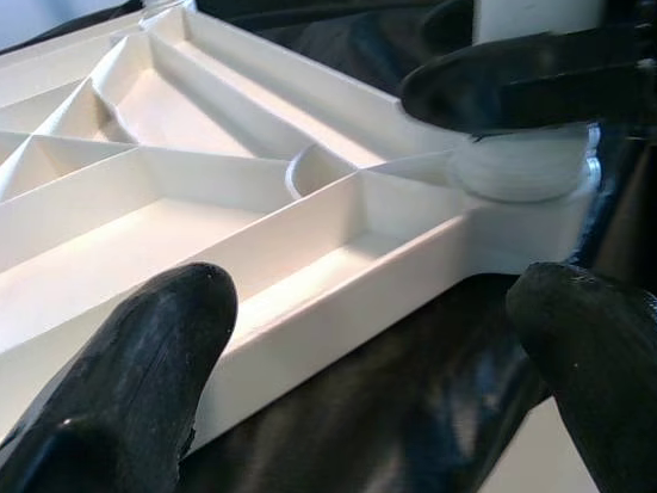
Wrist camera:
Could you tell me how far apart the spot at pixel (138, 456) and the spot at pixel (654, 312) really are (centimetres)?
7.4cm
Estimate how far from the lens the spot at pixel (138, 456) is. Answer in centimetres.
6.4cm
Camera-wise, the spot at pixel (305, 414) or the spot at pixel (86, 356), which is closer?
the spot at pixel (86, 356)
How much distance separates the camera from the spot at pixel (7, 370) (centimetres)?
14.1cm
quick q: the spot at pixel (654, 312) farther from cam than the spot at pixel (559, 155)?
no
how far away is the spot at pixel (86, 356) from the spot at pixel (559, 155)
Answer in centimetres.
15.1cm
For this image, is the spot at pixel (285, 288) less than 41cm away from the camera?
yes
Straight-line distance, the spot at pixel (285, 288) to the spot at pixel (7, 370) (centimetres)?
8.9cm
